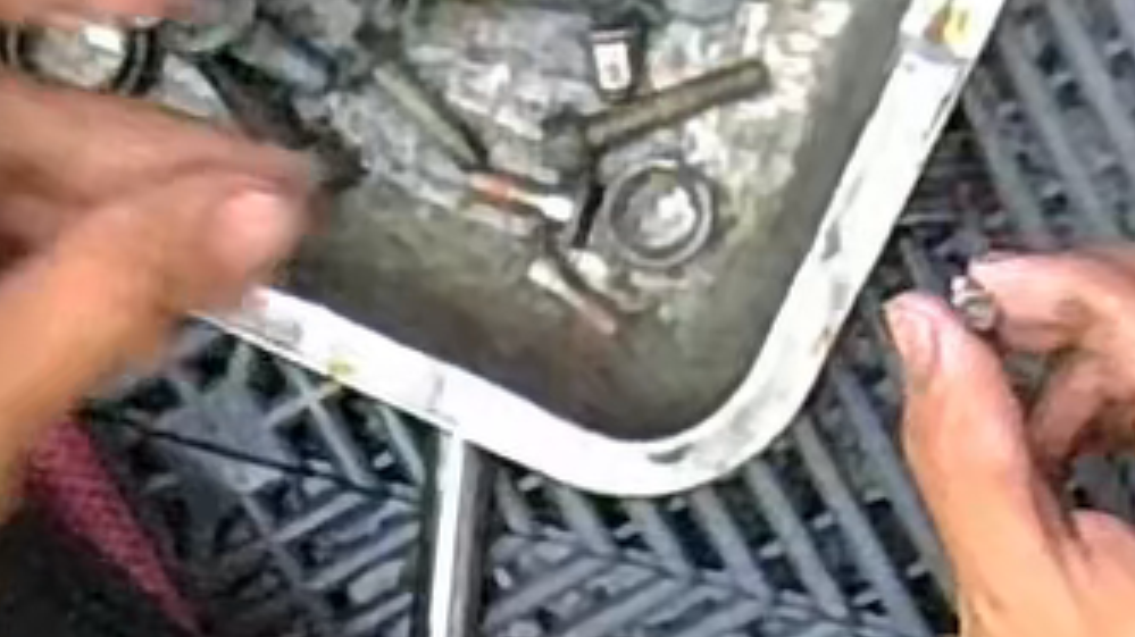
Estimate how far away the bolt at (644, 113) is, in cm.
42.9
